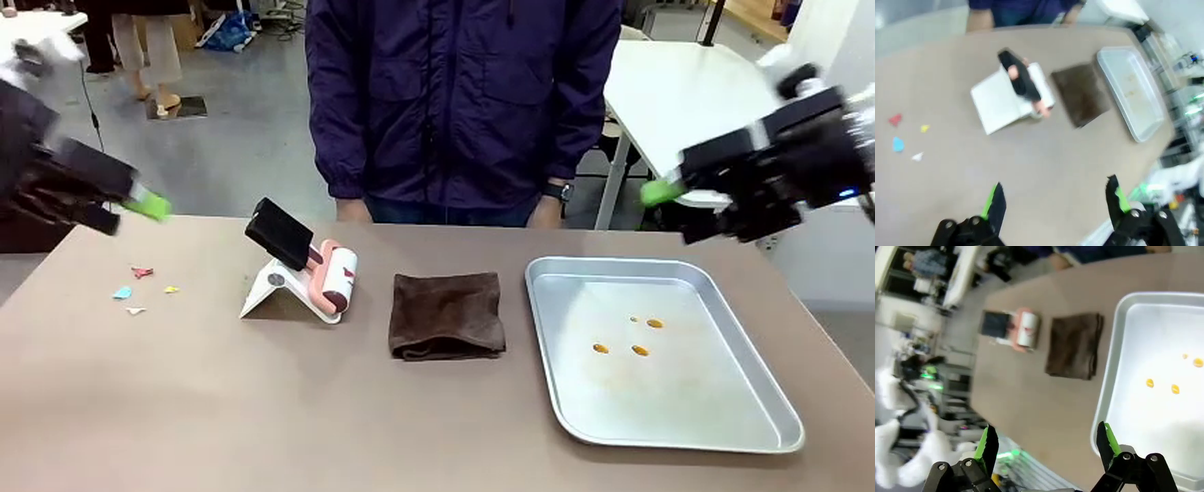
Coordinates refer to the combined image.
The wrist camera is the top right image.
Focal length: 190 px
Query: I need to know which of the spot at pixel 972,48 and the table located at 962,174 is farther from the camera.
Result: The spot at pixel 972,48
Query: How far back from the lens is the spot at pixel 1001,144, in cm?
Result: Approximately 38.7 cm
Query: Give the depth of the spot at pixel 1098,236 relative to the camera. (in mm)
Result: Approximately 586 mm
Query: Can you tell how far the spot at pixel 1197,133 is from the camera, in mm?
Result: Approximately 1505 mm
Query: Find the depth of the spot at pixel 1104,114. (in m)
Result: Approximately 0.561 m
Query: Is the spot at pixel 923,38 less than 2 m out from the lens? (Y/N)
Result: Y
